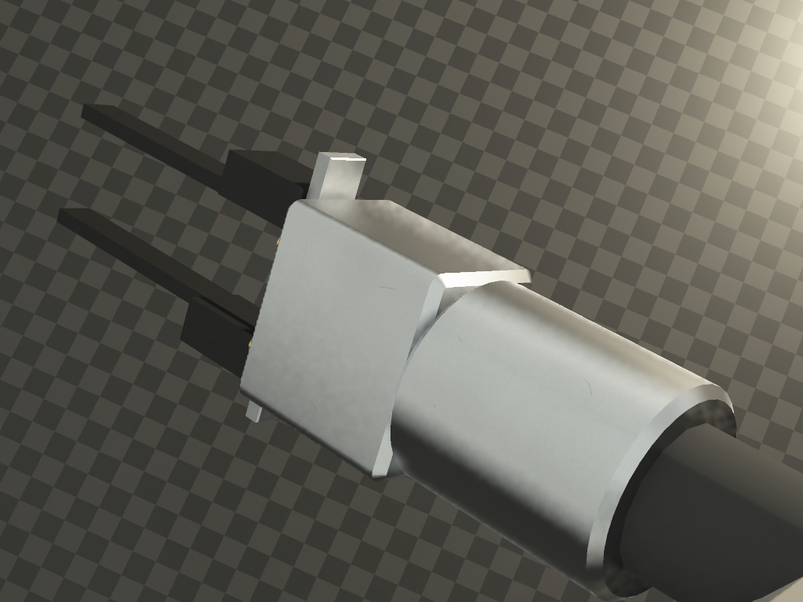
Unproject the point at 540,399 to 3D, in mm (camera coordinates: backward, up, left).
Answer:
(-404, -26, -36)

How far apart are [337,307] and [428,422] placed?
50 mm

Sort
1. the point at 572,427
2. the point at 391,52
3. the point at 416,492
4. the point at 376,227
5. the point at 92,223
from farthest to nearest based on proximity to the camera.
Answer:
the point at 391,52 > the point at 416,492 > the point at 92,223 > the point at 376,227 > the point at 572,427

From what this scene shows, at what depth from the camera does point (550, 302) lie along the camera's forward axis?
43.9 cm

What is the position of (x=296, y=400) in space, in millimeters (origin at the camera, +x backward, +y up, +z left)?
(-465, -30, 31)

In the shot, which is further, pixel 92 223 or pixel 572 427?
pixel 92 223

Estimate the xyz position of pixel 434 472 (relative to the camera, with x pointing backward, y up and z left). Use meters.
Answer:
(-0.428, -0.047, -0.009)

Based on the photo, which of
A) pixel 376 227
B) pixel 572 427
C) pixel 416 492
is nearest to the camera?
pixel 572 427

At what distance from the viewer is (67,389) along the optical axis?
2.503ft

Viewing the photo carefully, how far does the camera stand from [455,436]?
0.42 metres

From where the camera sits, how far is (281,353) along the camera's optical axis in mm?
468

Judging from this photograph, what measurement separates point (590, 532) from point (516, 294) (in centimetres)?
7.7

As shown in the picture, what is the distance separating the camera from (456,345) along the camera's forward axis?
42.2cm

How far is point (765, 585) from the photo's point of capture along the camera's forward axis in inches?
14.62

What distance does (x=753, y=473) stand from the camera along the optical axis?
1.270 ft

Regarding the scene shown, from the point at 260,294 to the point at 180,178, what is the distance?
0.07m

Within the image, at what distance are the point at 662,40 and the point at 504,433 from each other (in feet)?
1.50

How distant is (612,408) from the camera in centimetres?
39.6

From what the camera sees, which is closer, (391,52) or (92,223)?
(92,223)

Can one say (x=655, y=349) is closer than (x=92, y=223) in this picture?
No

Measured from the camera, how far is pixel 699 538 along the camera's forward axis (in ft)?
1.25

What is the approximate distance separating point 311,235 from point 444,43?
379 millimetres

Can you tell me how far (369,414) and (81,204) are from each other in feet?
1.26
